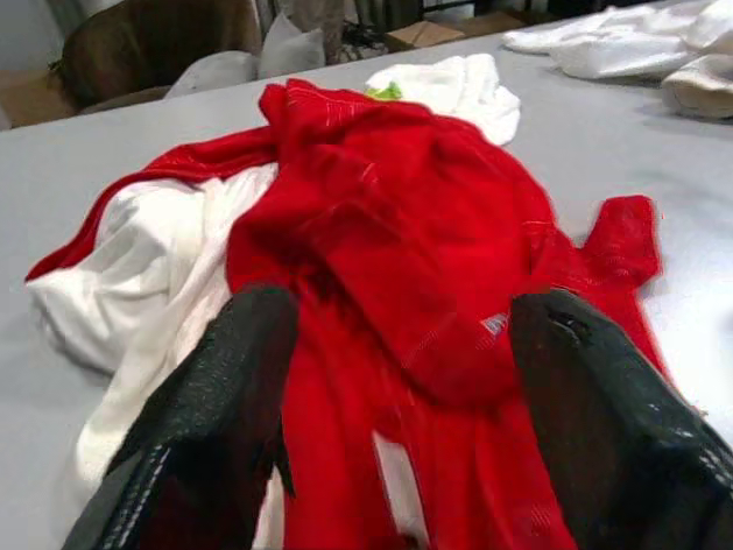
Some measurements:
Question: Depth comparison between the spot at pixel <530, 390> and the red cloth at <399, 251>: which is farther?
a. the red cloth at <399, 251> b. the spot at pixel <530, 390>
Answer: a

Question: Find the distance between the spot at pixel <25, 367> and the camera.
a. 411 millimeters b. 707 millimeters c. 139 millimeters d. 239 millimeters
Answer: d

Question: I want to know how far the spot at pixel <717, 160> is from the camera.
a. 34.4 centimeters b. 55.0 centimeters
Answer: a

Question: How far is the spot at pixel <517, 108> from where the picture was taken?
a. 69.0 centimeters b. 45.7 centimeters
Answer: b

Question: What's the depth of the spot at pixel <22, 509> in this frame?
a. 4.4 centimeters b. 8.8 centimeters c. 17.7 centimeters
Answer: c

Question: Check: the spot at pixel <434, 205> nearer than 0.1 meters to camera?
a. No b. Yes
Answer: a

